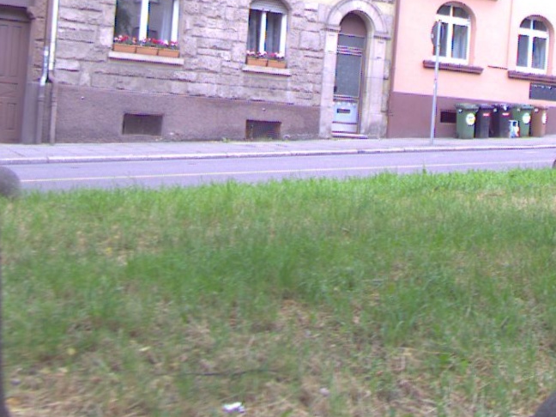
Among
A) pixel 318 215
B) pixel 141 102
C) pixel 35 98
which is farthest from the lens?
pixel 141 102

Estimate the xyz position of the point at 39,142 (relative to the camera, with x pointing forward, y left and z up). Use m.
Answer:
(16.35, 4.60, 1.23)

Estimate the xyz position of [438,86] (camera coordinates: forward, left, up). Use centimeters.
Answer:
(2314, -443, 326)

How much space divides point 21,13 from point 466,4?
1235 cm

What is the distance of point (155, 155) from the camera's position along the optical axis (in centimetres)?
1550

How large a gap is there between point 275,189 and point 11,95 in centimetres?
1129

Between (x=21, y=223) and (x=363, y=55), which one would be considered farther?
(x=363, y=55)

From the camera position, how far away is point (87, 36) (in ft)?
58.9

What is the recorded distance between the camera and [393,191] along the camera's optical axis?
815cm

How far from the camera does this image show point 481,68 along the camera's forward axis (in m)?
23.9

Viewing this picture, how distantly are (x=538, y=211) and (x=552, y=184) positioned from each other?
79.4 inches

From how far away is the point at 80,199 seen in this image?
7193mm

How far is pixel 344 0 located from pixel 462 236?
52.2 feet

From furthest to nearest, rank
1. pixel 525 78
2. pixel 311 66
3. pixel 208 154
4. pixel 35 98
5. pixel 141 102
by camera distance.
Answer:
pixel 525 78
pixel 311 66
pixel 141 102
pixel 35 98
pixel 208 154

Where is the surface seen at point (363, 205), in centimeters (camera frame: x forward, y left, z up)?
(706, -71, 3)

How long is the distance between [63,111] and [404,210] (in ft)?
39.9

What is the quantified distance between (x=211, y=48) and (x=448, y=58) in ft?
23.8

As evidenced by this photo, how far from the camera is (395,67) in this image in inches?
879

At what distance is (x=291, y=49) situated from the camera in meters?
20.5

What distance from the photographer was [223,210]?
7.02 m

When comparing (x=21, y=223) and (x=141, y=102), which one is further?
(x=141, y=102)

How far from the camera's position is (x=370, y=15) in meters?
21.6

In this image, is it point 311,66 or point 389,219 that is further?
point 311,66
